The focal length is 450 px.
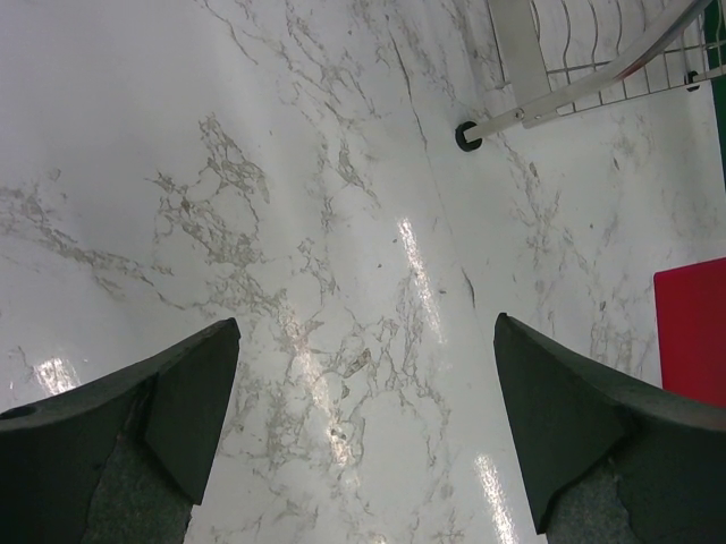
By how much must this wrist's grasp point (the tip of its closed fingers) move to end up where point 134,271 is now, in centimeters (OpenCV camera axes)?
(-13.0, -2.0, 9.8)

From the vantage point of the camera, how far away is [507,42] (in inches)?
12.40

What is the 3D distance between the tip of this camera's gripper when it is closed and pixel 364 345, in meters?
0.171

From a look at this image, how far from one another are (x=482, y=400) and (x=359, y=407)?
0.117m

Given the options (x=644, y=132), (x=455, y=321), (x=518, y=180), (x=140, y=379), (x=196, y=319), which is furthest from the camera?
(x=644, y=132)

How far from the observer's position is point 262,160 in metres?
0.283

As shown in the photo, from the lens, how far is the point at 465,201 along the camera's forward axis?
365 millimetres

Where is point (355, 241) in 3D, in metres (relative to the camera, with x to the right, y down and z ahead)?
(-0.010, -0.022, 0.315)

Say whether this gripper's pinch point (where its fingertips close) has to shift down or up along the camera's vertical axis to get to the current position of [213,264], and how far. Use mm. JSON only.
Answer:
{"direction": "up", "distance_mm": 24}

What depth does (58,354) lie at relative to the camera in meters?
0.229

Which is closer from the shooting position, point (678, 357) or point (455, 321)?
point (455, 321)

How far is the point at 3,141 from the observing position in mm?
219

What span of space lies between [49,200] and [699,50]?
70.5cm

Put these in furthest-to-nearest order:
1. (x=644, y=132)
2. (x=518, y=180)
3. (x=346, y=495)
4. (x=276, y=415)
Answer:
1. (x=644, y=132)
2. (x=518, y=180)
3. (x=346, y=495)
4. (x=276, y=415)

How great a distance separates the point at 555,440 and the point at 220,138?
247 millimetres

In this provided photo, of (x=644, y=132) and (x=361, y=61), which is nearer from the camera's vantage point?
(x=361, y=61)

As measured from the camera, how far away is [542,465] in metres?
0.108

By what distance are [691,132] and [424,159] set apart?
41.6cm

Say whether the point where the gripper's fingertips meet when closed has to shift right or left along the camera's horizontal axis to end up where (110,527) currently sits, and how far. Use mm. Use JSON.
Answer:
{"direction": "left", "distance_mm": 44}

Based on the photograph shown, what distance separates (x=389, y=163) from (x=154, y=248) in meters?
0.171

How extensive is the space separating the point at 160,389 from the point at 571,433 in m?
0.087

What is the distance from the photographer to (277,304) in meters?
0.287

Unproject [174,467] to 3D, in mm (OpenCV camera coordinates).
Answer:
(-45, 44, 101)

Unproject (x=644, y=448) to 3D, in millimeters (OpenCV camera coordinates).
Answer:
(42, 27, 68)

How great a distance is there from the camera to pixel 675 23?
0.711ft

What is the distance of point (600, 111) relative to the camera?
0.454m

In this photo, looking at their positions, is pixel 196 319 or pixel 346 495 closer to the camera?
pixel 196 319
